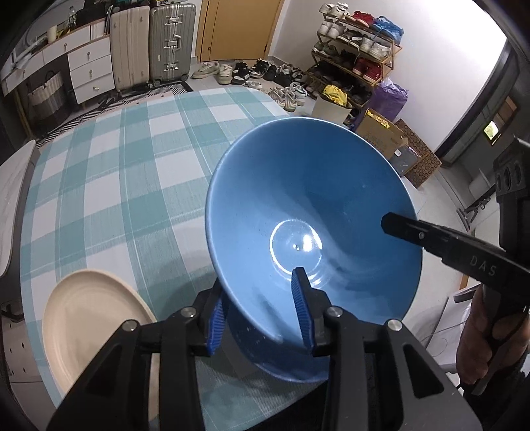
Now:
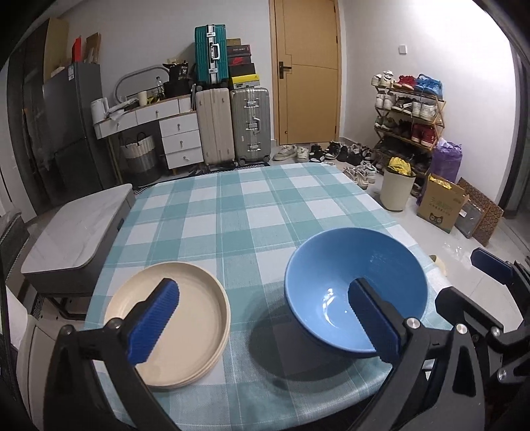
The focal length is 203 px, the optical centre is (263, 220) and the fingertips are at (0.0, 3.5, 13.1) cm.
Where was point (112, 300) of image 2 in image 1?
[43, 330]
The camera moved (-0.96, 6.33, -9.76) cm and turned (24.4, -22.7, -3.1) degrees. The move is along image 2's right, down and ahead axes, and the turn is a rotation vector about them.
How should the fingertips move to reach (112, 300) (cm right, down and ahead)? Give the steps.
In image 1: (43, 330)
Lens distortion: too large to triangulate
Depth by eye ~ 23.0 cm
Right of the camera ~ -23.3 cm
Down from the camera ~ 12.3 cm
From the fingertips = (right, down, depth) - fingertips = (-23.3, 12.3, 23.0) - (0.0, 3.5, 13.1) = (-23.3, 8.8, 9.9) cm
Between the fingers? no
